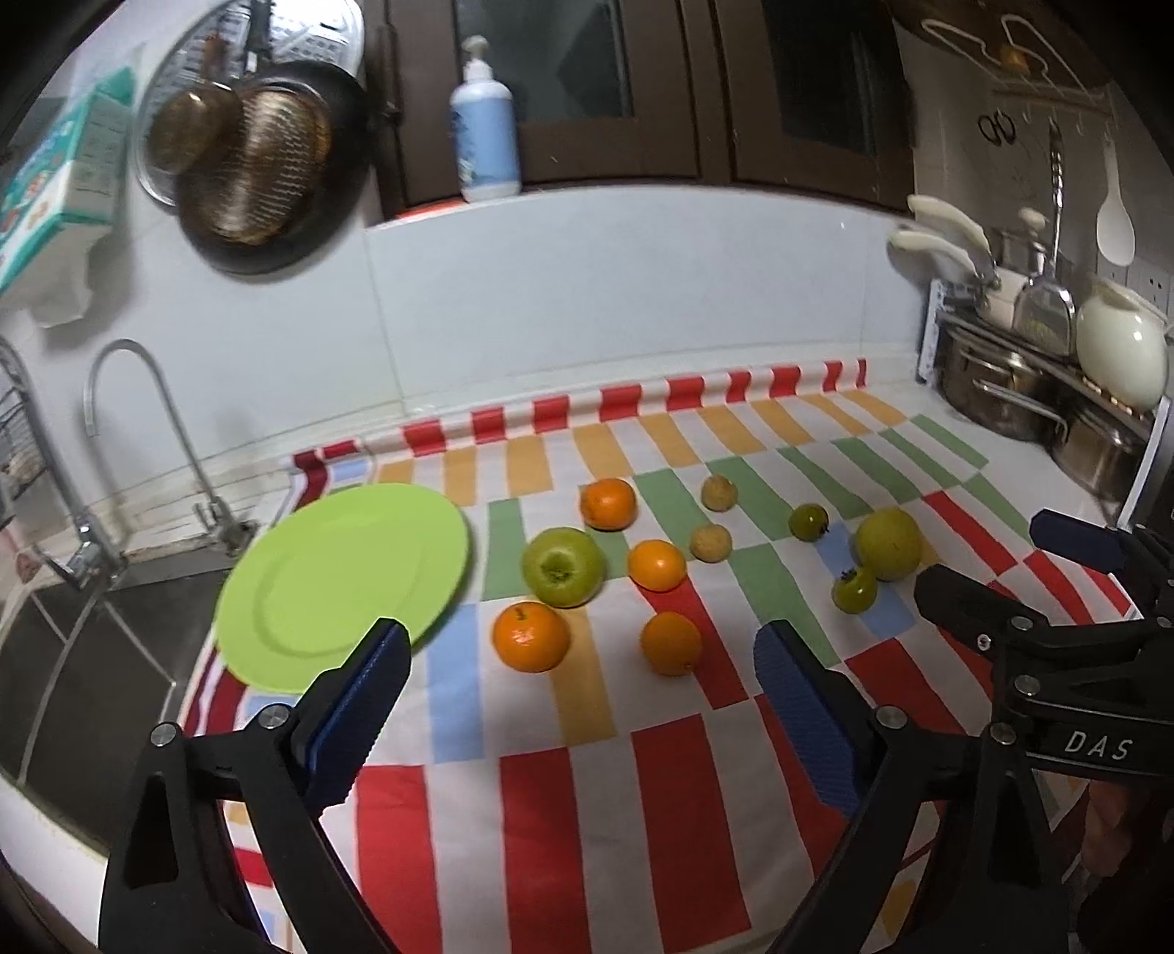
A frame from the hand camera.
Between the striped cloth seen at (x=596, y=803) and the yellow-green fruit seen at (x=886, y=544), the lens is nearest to the striped cloth.
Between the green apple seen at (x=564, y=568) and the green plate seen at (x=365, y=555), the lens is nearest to the green apple.
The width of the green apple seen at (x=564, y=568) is 4.7 cm.
